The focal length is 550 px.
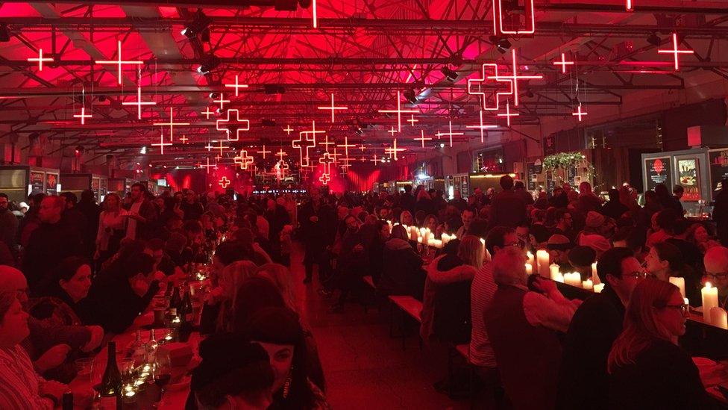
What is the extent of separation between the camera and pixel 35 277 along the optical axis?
5.20 m

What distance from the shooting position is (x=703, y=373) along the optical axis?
2.78 m

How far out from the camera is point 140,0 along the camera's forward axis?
19.5 feet

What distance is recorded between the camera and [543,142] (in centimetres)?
2123

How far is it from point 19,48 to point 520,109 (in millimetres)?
15850

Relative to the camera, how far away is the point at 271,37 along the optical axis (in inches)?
642

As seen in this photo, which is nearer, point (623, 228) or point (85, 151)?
point (623, 228)

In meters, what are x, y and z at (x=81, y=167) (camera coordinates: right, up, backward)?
(-10.76, 1.42, -20.98)

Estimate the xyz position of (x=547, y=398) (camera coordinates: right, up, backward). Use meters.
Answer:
(1.02, -1.07, -3.06)

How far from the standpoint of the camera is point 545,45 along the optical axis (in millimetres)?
13102

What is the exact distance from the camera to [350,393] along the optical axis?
15.4 ft

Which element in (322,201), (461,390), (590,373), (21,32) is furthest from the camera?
(322,201)

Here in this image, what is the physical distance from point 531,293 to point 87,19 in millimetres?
8236

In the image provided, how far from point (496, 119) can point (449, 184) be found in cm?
296

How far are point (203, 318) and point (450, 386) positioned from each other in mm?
2115

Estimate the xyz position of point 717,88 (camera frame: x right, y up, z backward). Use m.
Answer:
(8.74, 2.87, -13.60)

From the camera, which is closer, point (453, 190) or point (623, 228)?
point (623, 228)

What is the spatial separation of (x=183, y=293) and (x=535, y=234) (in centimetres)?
399

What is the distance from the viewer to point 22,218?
9.93 metres

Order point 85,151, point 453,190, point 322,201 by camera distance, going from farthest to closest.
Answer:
point 85,151
point 453,190
point 322,201

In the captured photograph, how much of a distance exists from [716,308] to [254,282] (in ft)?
9.26

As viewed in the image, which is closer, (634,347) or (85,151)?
(634,347)

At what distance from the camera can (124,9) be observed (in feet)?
27.5
